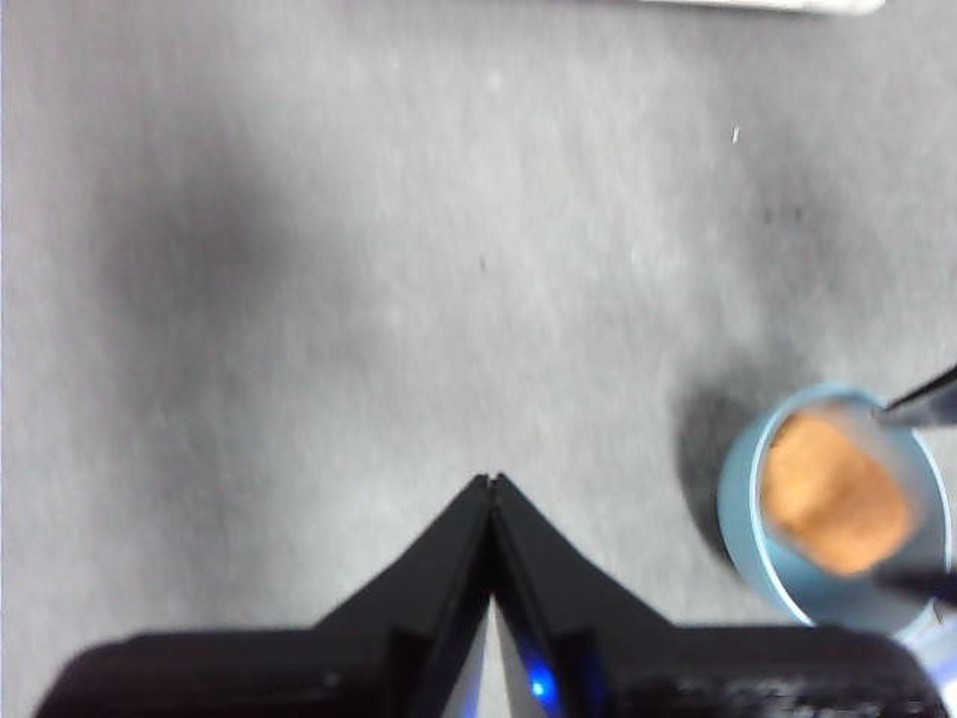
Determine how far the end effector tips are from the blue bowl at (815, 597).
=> 28.2 centimeters
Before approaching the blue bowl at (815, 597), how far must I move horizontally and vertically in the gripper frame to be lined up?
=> right 16.0 centimeters, down 15.7 centimeters
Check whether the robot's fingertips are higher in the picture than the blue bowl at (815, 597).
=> yes
